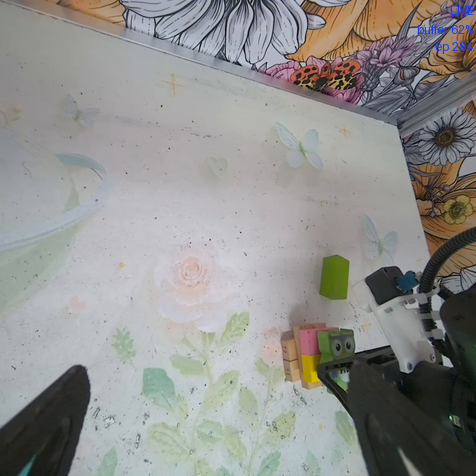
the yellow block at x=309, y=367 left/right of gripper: Right
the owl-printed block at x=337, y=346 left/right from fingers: Right 153mm
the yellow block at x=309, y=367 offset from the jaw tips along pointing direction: 172mm
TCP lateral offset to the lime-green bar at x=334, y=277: Right 184mm
